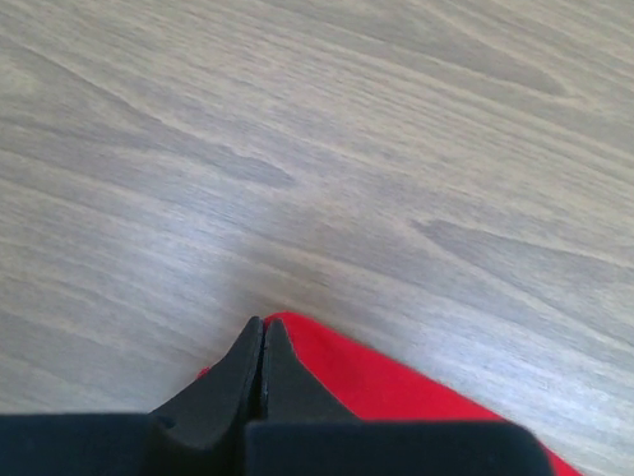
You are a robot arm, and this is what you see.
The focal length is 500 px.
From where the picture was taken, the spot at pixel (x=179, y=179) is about 193 mm away.
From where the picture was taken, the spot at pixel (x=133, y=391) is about 186 mm away.
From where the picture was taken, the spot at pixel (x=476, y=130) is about 205 mm away.
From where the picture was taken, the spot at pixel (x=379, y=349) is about 196 mm away.
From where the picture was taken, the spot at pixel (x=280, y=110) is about 198 mm away.
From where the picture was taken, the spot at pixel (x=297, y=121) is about 198 mm away.
